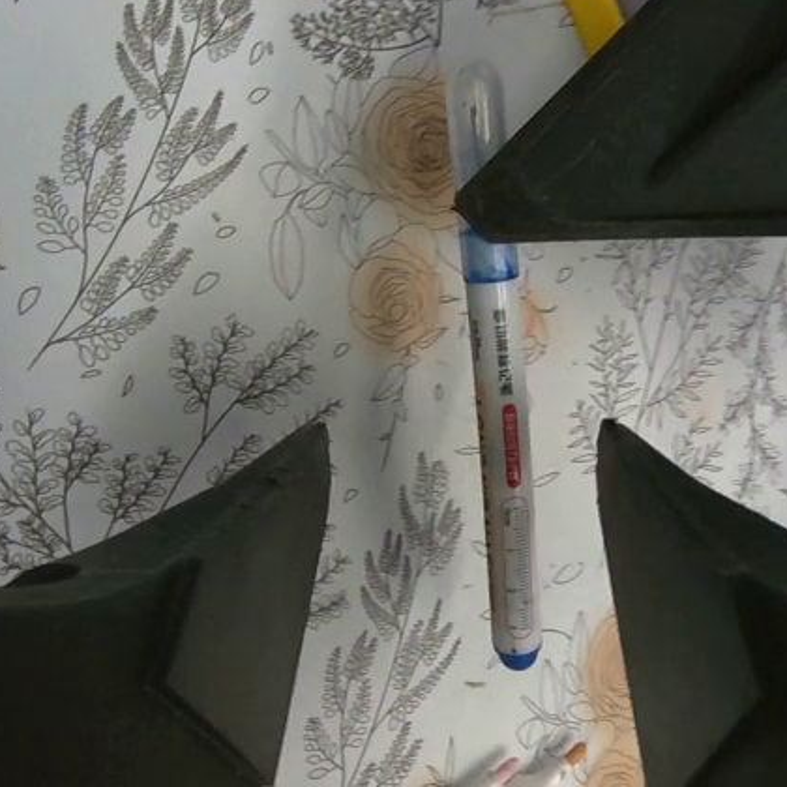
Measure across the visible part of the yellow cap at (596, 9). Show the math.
True size ≈ 1.3 cm
Opposite edges: (574, 20), (617, 1)
Apparent size = √((617 − 574)² + (20 − 1)²) = 47 px
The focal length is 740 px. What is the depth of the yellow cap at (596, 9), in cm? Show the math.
Distance from the camera = focal length × true size ÷ apparent size = 740 × 1.3 ÷ 47 = 20.5 cm
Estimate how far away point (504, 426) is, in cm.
15.4
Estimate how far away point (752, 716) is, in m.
0.07
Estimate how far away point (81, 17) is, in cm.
16.1
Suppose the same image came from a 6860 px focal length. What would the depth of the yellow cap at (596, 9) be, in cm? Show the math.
Distance from the camera = focal length × true size ÷ apparent size = 6860 × 1.3 ÷ 47 = 189.7 cm
